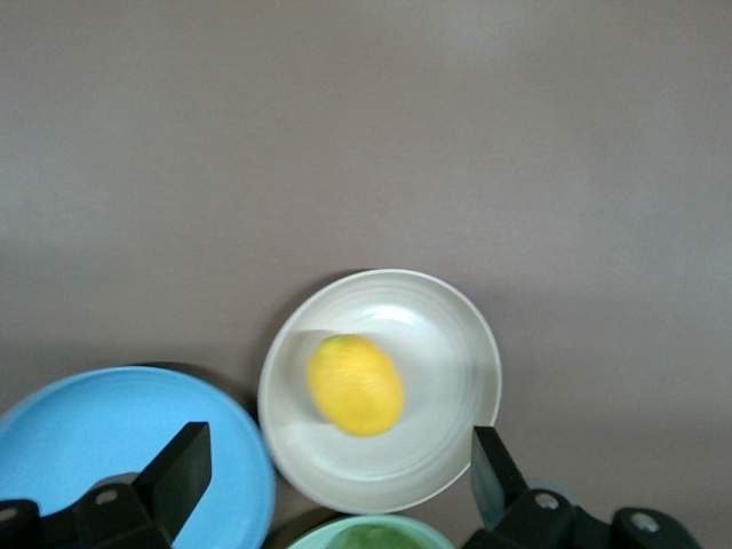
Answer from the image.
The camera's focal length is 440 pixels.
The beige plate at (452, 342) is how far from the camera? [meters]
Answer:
0.37 meters
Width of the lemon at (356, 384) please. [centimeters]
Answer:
6 centimeters
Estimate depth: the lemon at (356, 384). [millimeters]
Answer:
305 millimeters
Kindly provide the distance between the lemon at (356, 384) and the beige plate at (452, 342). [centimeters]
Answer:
10 centimeters
